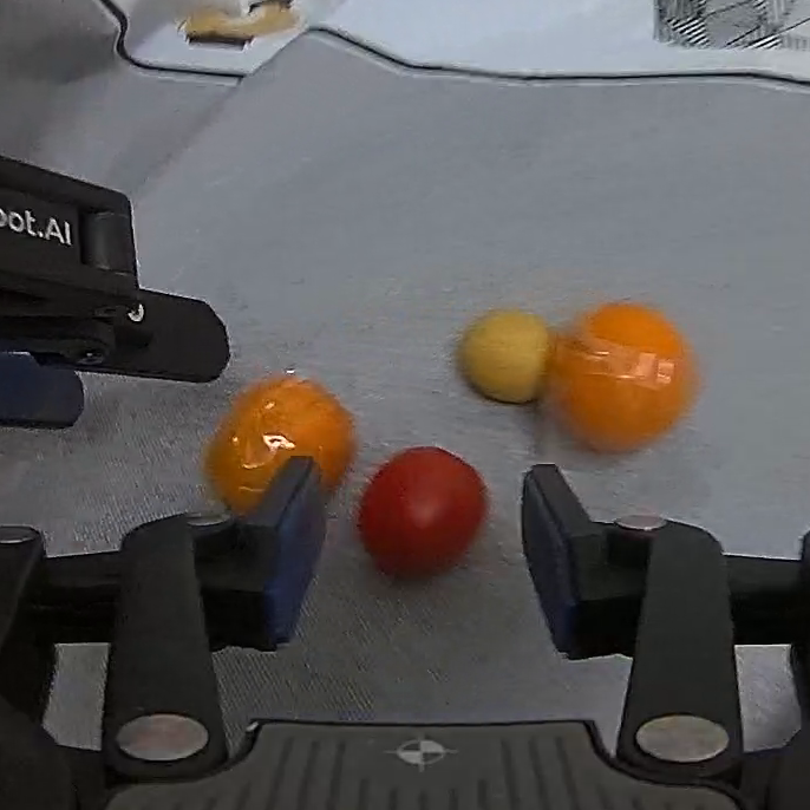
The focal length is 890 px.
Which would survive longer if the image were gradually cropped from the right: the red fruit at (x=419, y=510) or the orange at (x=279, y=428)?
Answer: the orange
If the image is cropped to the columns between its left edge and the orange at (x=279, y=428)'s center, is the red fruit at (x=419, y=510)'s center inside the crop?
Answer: no
